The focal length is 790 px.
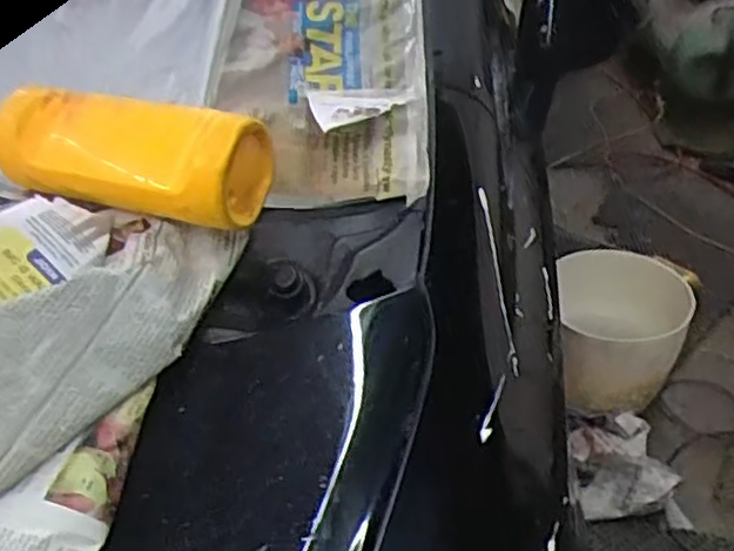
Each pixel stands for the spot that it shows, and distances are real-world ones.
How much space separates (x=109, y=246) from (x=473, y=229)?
29.4 centimetres

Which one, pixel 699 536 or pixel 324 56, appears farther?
pixel 699 536

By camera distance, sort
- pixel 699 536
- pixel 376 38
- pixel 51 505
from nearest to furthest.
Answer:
pixel 51 505, pixel 376 38, pixel 699 536

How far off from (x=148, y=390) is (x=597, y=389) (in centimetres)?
135.6

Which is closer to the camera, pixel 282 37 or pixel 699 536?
pixel 282 37

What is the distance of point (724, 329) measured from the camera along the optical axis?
2066mm

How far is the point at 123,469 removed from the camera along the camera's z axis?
0.474 m

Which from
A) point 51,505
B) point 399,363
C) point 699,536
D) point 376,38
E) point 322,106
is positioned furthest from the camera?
point 699,536

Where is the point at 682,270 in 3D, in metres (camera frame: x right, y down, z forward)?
(0.841, -0.012, 2.103)

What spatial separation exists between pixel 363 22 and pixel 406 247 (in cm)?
24.3

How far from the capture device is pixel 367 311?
57.7cm

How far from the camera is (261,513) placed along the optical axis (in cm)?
48.4

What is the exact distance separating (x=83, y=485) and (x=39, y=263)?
0.497 feet

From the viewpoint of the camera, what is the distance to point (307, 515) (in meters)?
0.487

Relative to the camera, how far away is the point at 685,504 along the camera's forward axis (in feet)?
5.156

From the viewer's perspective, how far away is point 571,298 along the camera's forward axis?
6.631 feet

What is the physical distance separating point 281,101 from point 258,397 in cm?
27.0

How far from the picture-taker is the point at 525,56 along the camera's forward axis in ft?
3.041

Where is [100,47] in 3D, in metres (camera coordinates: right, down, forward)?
(-0.232, -0.198, 0.681)

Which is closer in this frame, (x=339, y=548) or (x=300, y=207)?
(x=339, y=548)

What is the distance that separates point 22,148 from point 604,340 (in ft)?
4.020

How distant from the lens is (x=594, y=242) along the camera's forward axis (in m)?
2.397

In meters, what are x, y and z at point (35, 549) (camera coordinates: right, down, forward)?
(-0.183, 0.151, 0.432)
